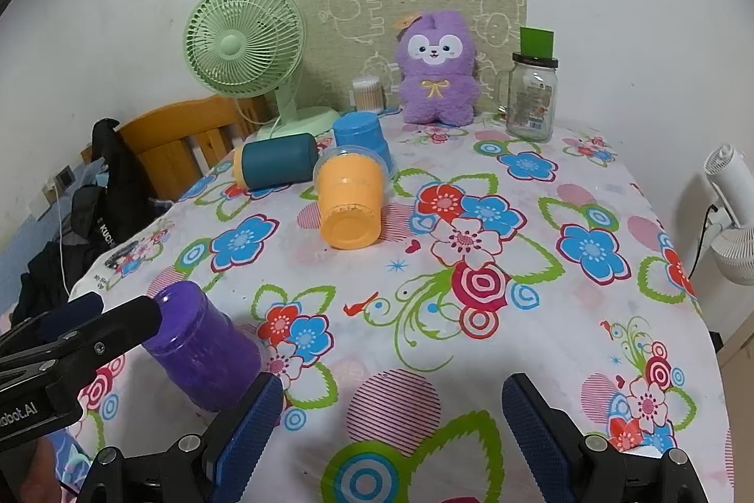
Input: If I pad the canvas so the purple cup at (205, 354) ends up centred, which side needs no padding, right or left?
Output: right
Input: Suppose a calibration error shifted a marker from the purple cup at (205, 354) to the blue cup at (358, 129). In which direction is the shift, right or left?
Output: right
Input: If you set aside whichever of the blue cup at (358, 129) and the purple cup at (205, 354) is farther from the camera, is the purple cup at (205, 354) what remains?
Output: yes
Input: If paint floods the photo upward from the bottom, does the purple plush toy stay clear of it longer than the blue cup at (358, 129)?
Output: yes
